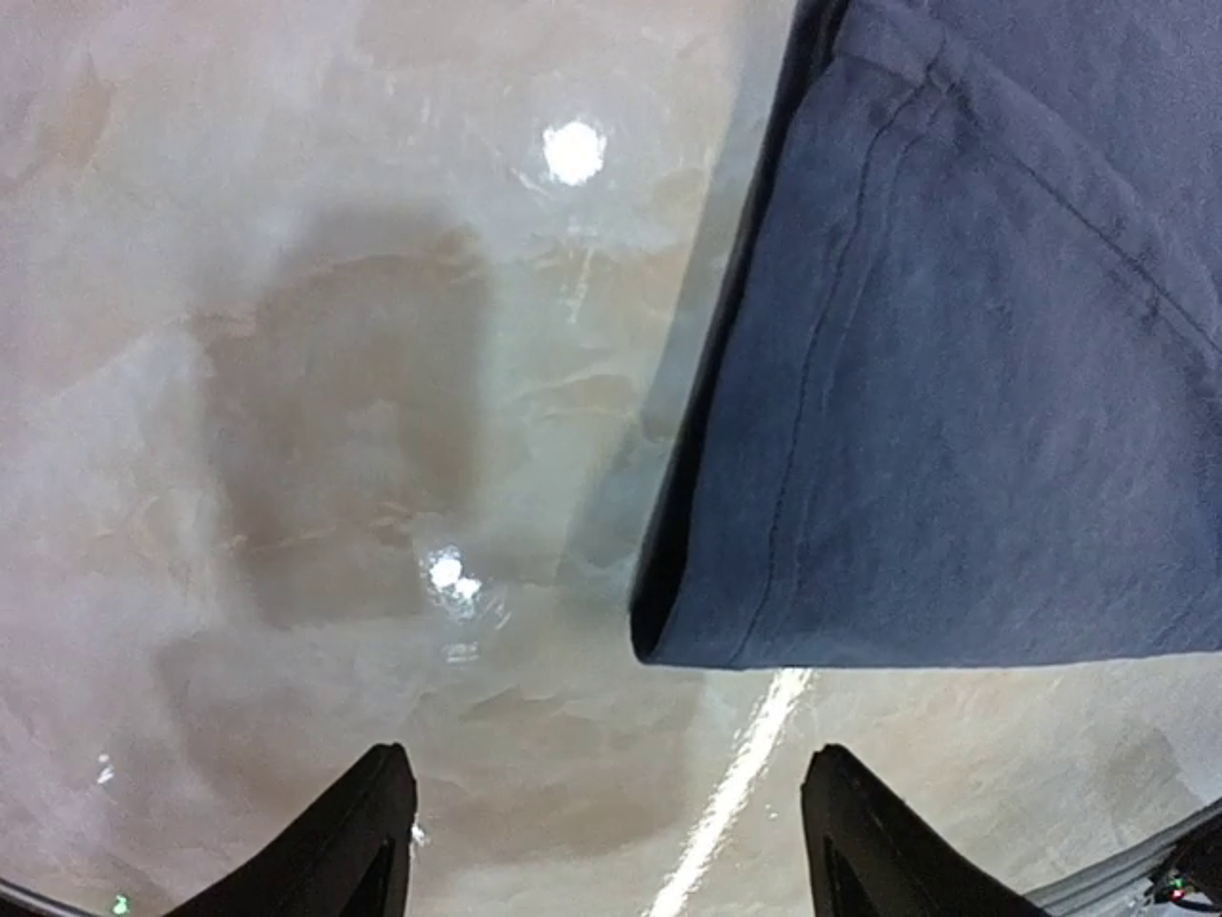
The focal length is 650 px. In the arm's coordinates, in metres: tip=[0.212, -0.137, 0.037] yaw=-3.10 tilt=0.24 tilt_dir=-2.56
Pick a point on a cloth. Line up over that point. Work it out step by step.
Cloth: at (948, 453)
Spot straight below the gripper: (570, 650)
Error right in the image ~ 0.085 m
Error up in the image ~ 0.038 m
Image right, in the arm's axes = (cos(yaw), sin(yaw)) = (cos(-3.10), sin(-3.10)) = (-0.999, -0.042)
Image up, in the arm's axes = (-sin(yaw), cos(yaw)) = (0.042, -0.999)
Move = error right * image right + error up * image up = 0.085 * (-0.999, -0.042) + 0.038 * (0.042, -0.999) = (-0.083, -0.042) m
Target = tip + move = (0.212, -0.137) + (-0.083, -0.042) = (0.129, -0.179) m
Distance to move = sqrt((-0.083)**2 + (-0.042)**2) = 0.093 m
Already lined up (within 0.02 m)? 0.093 >= 0.02, so no
